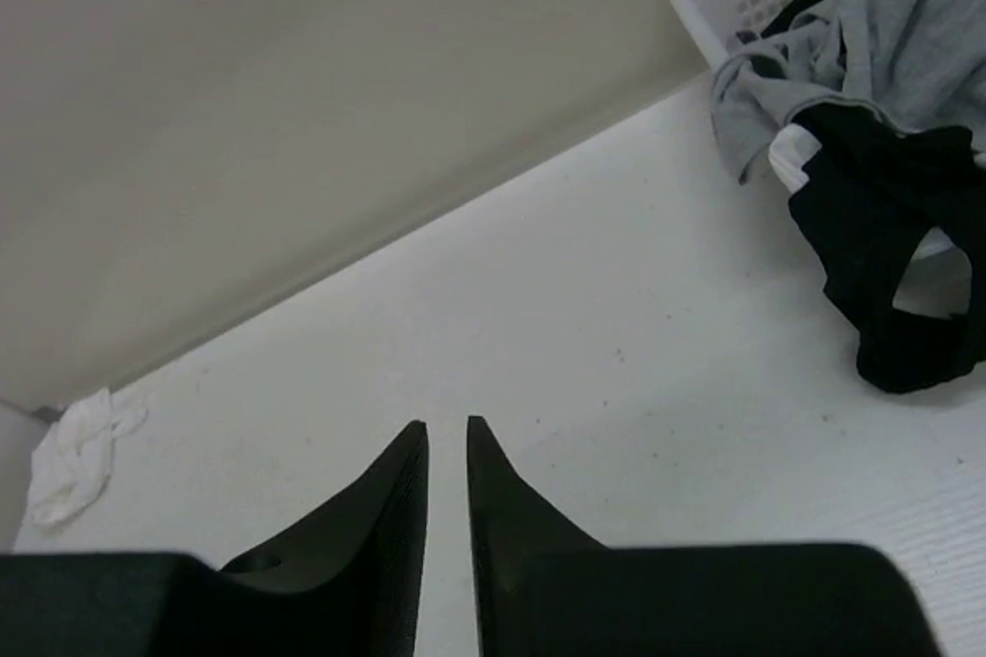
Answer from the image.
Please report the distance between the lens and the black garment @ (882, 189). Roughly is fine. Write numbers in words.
thirty-two centimetres
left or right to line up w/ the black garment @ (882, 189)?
right
